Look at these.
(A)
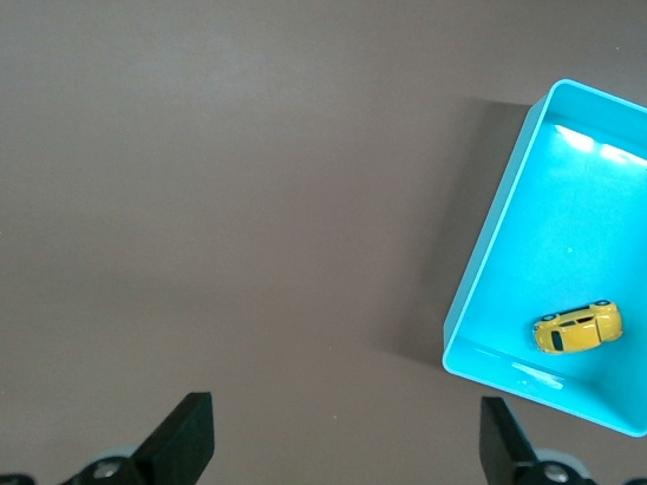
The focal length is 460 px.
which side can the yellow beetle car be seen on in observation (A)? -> Right
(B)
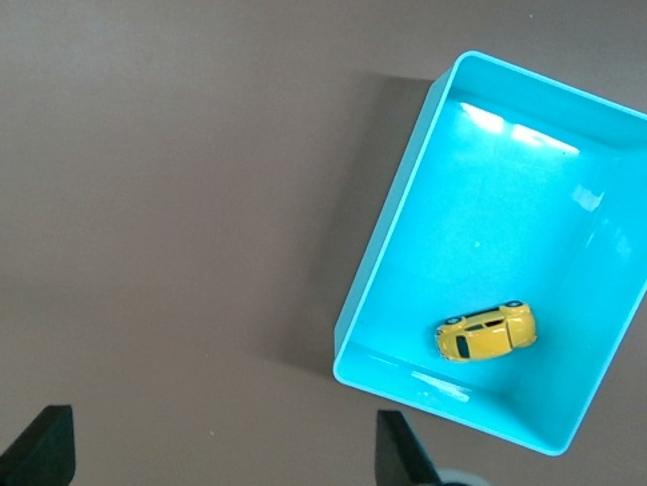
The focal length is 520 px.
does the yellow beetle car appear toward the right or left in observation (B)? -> Right
